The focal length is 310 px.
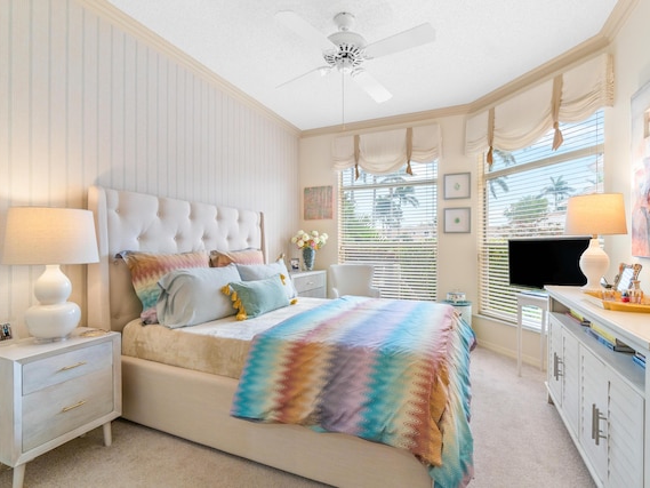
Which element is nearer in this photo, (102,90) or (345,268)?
(102,90)

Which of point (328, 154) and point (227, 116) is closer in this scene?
point (227, 116)

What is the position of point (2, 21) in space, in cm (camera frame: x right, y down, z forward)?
(-175, -121, 180)

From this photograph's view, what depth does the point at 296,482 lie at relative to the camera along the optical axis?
1580 mm

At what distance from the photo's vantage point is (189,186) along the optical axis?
295cm

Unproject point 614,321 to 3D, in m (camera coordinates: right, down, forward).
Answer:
(1.19, 0.32, 1.24)

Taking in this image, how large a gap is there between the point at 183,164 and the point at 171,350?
5.52 feet

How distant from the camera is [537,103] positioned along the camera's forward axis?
114 inches

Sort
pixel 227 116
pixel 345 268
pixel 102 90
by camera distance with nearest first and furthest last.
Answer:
pixel 102 90 → pixel 227 116 → pixel 345 268

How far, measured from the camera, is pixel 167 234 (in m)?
2.61

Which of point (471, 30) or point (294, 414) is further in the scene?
point (471, 30)

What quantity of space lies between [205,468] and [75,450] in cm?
80

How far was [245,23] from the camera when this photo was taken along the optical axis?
91.8 inches

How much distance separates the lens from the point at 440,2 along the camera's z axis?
207 cm

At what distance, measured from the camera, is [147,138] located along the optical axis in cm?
258

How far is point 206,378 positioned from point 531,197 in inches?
131

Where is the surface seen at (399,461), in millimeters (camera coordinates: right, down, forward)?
(324, 940, 1347)

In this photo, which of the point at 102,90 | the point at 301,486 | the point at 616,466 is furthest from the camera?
the point at 102,90

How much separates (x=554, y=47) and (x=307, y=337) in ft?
10.1

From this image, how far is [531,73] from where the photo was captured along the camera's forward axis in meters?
2.92

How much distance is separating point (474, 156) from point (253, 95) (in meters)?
2.62

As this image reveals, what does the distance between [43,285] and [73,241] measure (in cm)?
28

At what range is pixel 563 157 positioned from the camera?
282cm
